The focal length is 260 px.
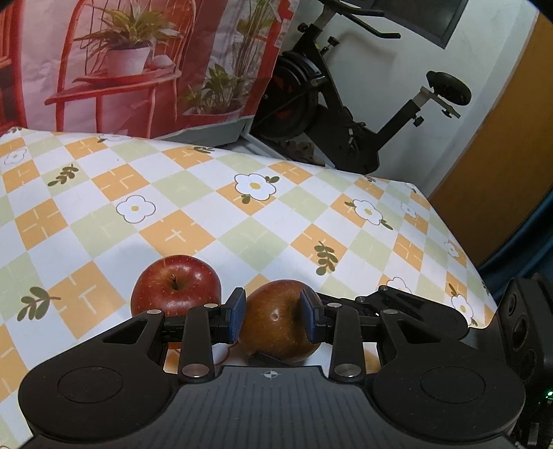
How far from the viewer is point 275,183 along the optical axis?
359 millimetres

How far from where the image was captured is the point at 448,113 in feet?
2.63

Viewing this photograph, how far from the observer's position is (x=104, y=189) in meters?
0.25

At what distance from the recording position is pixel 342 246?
0.31 m

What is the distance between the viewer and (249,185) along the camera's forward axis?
0.34m

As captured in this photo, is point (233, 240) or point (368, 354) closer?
point (368, 354)

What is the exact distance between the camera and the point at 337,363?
0.208ft

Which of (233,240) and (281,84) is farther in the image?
(281,84)

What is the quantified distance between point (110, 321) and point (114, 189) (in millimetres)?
157

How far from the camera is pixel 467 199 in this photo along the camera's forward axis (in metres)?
0.65

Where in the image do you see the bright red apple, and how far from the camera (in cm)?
(176,288), 15.1 cm

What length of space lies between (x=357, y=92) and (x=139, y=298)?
143.1 cm

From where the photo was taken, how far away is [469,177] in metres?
0.62

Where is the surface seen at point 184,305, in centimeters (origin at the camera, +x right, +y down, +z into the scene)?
(-5.2, 4.3, 14.5)

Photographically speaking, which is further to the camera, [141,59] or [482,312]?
[141,59]

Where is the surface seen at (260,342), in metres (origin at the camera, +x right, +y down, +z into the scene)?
(-0.006, 0.066, 0.148)

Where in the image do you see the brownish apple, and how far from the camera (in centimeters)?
(277, 325), 14.8 centimeters

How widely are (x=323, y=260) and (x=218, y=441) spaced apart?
25.9cm

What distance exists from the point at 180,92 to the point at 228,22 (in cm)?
31.3
